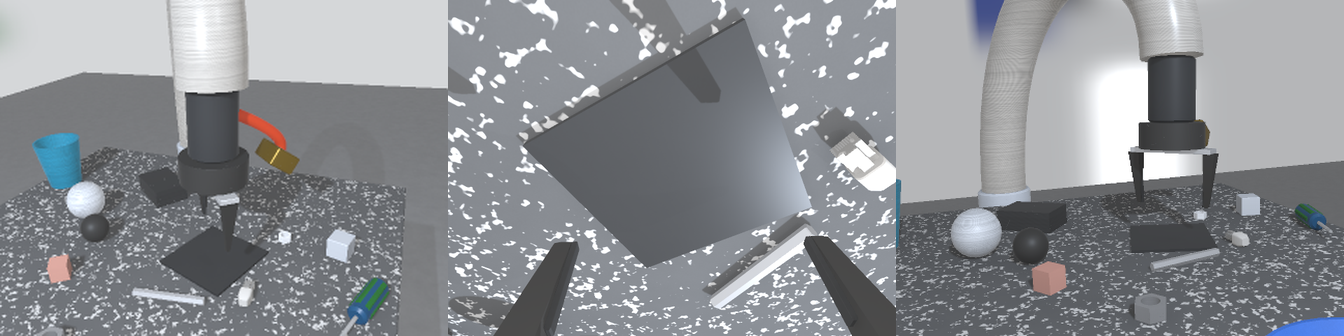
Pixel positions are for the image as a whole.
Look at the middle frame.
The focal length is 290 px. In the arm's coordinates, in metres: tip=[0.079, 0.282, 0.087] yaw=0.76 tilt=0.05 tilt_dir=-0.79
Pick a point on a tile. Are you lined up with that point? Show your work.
Tile: pixel (680, 152)
Spot straight below the gripper: (684, 174)
Offset right in the picture ≈ -0.002 m
Offset up in the picture ≈ 0.013 m
Picture right, in the arm's axes = (cos(yaw), sin(yaw)) = (cos(0.76), sin(0.76)) = (0.725, 0.689)
Picture up, in the arm's axes = (-sin(yaw), cos(yaw)) = (-0.689, 0.725)
Move = offset right × picture right + offset up × picture up = -0.002 × (0.725, 0.689) + 0.013 × (-0.689, 0.725) = (-0.010, 0.008) m
Target = tip + move = (0.079, 0.282) + (-0.010, 0.008) = (0.069, 0.290) m
Length of the move = √((-0.010)² + 0.008²) = 0.013 m
Lined up (within 0.02 m)? 0.013 < 0.02, so yes
